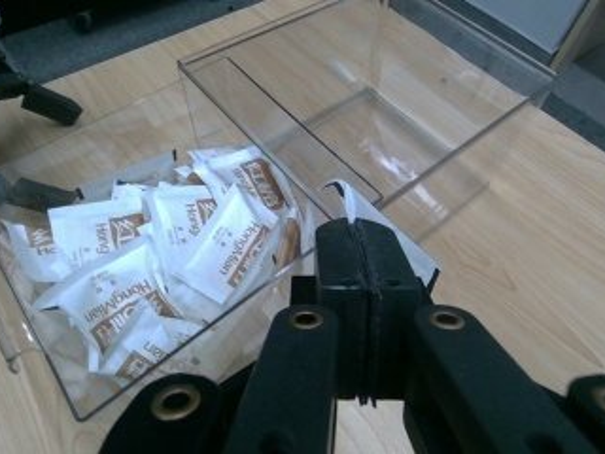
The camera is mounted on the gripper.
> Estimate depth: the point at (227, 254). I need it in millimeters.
Approximately 244 millimeters.
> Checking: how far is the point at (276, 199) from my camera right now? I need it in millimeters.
Approximately 274 millimeters.
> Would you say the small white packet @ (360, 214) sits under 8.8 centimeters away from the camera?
No.
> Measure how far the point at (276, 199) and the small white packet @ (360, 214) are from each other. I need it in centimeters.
Approximately 15.2 centimeters.
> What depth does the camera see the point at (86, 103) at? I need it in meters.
Approximately 0.390 meters.
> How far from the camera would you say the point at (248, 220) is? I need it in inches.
Approximately 10.0 inches.
